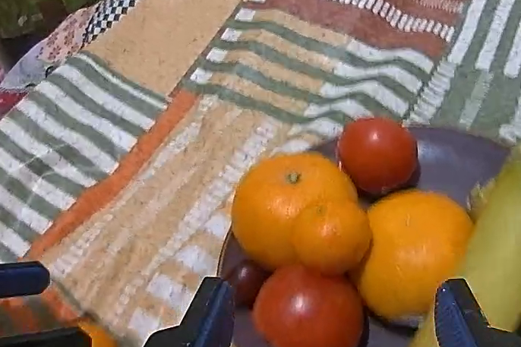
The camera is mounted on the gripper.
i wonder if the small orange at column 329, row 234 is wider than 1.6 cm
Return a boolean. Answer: true
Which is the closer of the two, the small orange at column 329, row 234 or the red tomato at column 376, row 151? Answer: the small orange
